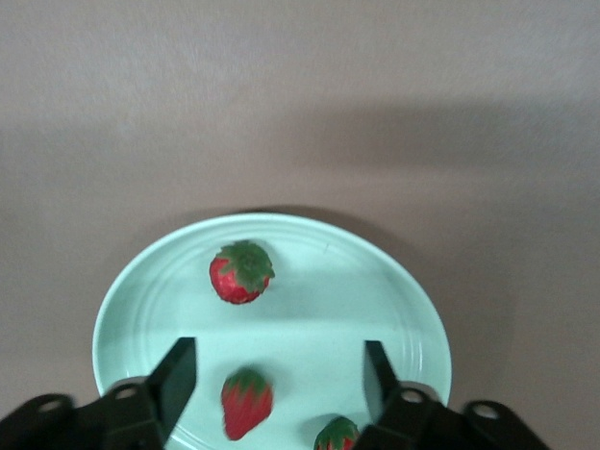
From this vantage point, how far off is the spot at <499, 112>?
A: 608 millimetres
B: 182 millimetres
C: 332 millimetres
B: 182 millimetres
From this vantage point, how far off is the mint plate at <395, 290>?
A: 72 millimetres
B: 120 millimetres
C: 43 millimetres
D: 198 millimetres
D: 198 millimetres
From this vantage point, how far off is the spot at <367, 48>?
A: 60 millimetres
B: 176 millimetres
C: 103 millimetres
B: 176 millimetres
From this vantage point, how far off is the spot at <378, 392>?
A: 64 millimetres
B: 120 millimetres
C: 18 millimetres
D: 35 millimetres
B: 120 millimetres
From this vantage point, how far off is the spot at <72, 166>?
A: 111 millimetres
B: 202 millimetres
B: 202 millimetres
From this vantage point, how far off is the spot at <508, 437>?
A: 134 millimetres
B: 63 millimetres
C: 92 millimetres
C: 92 millimetres
distance camera the spot at <269, 159>
A: 195 millimetres
B: 377 millimetres
A: 195 millimetres
Tell me the distance between the camera and the spot at <142, 361>.
A: 227 millimetres
B: 423 millimetres
C: 122 millimetres
D: 787 millimetres
A: 227 millimetres
